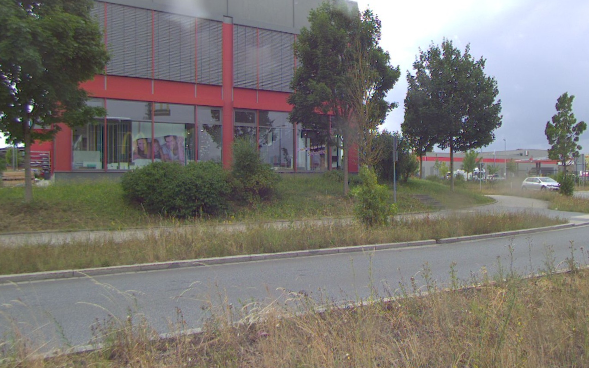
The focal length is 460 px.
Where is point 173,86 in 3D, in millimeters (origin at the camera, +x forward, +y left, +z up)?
(23772, 6315, 4897)

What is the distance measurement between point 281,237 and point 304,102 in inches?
438

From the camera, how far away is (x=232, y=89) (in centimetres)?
2529

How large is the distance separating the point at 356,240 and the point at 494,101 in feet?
54.5

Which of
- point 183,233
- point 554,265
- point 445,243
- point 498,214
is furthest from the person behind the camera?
point 498,214

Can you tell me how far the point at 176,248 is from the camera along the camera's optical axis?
367 inches

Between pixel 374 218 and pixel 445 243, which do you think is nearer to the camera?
pixel 445 243

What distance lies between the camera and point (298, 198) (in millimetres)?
18943

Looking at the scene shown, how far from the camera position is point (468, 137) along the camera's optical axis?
77.9ft

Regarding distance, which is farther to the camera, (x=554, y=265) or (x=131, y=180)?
(x=131, y=180)

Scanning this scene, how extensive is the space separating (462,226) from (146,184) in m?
10.0

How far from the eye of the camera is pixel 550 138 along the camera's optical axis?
27151 mm

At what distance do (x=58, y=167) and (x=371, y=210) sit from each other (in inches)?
620

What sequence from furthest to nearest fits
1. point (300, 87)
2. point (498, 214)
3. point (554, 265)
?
point (300, 87) → point (498, 214) → point (554, 265)

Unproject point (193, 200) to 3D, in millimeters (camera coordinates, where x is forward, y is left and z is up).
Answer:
(15579, 3443, -538)

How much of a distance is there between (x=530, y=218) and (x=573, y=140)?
1562 centimetres

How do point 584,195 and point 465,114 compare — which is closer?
point 584,195

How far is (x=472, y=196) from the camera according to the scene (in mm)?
24636

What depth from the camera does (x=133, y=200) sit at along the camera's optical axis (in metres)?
16.3

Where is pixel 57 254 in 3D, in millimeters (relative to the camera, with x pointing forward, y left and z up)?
(8422, 4315, -1241)

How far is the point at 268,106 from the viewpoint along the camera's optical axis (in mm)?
26163

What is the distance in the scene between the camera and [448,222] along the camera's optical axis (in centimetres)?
1284

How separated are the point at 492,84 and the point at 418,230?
15703mm
